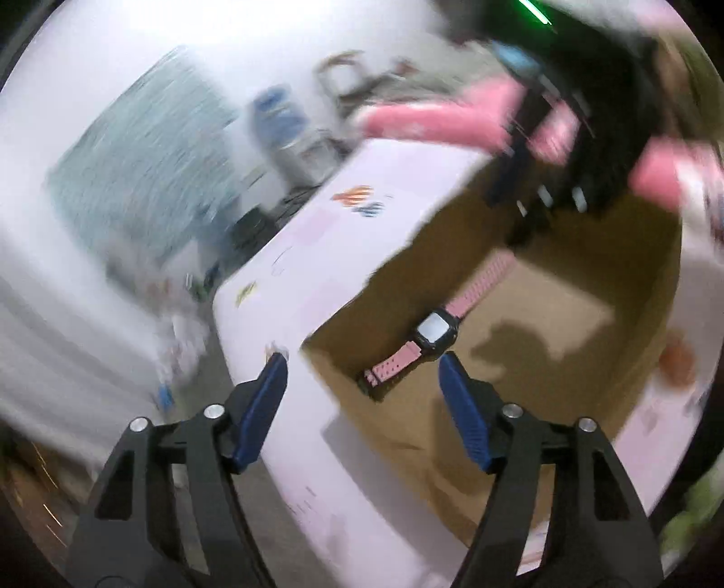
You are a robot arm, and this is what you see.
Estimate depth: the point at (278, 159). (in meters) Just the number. 1.742
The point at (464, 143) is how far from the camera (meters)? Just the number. 0.473
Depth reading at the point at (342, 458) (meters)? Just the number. 0.264
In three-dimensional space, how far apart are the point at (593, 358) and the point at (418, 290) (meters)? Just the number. 0.203
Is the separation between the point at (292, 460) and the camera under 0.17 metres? No
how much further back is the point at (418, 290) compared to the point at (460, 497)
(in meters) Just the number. 0.102
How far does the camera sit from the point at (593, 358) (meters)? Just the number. 0.200
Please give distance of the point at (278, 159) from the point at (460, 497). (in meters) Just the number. 2.017
